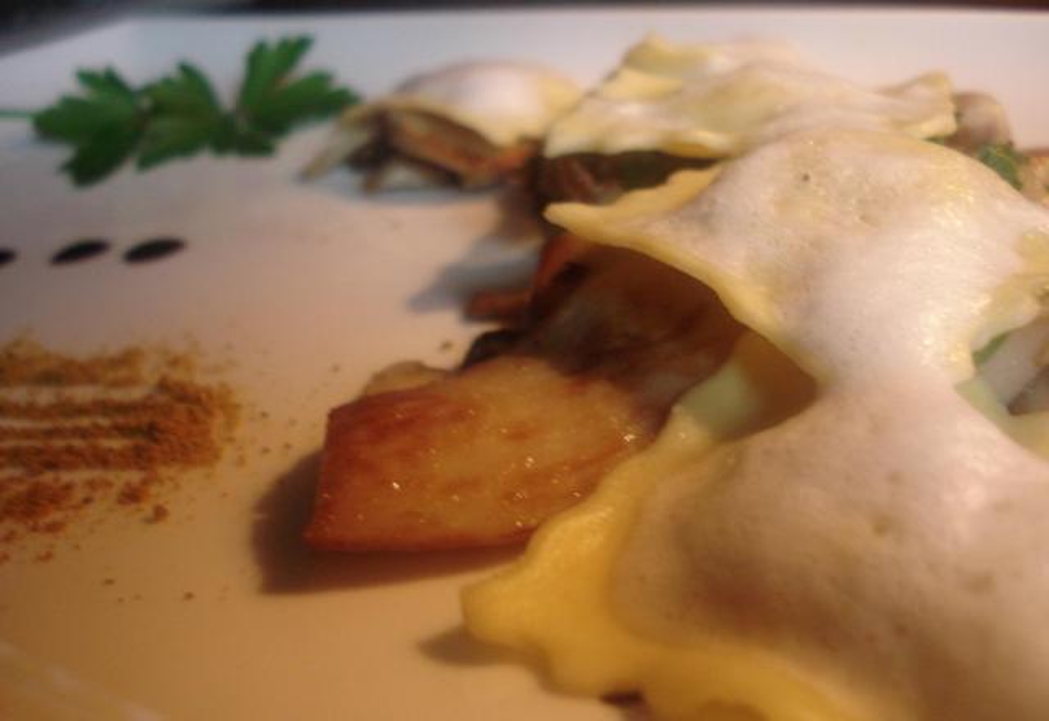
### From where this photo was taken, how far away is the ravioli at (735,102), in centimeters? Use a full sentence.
The range from the camera to the ravioli at (735,102) is 23.0 cm.

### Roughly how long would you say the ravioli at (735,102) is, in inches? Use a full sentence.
The object referred to as the ravioli at (735,102) is roughly 2.1 in long.

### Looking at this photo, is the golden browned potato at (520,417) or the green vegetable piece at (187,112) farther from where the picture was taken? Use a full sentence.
Of the golden browned potato at (520,417) and the green vegetable piece at (187,112), the one farther from the camera is the green vegetable piece.

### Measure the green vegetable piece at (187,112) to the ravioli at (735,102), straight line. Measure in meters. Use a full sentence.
The actual distance between the green vegetable piece at (187,112) and the ravioli at (735,102) is close to 0.117 m.

